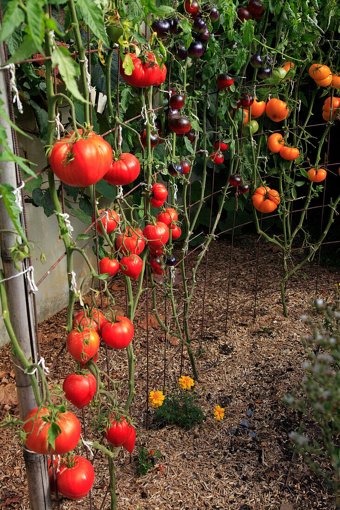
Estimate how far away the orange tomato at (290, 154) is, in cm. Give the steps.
Edges: (279, 152), (299, 152)
True size ~ 11.9 cm
Size in the image = 299 - 279 = 20 px
Focal length ~ 410 px
Distance = focal length * true size / size in the image = 410 * 11.9 / 20 = 243.9 cm
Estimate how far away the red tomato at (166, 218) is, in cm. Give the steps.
Edges: (170, 207), (170, 228)
True size ~ 8.0 cm
Size in the image = 228 - 207 = 21 px
Distance = focal length * true size / size in the image = 410 * 8.0 / 21 = 156.2 cm
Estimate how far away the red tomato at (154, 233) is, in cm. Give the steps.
Edges: (157, 221), (157, 249)
True size ~ 9.9 cm
Size in the image = 249 - 221 = 28 px
Distance = focal length * true size / size in the image = 410 * 9.9 / 28 = 145.0 cm
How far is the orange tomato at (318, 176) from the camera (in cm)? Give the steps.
Edges: (307, 173), (326, 173)
True size ~ 12.0 cm
Size in the image = 326 - 307 = 19 px
Distance = focal length * true size / size in the image = 410 * 12.0 / 19 = 258.9 cm
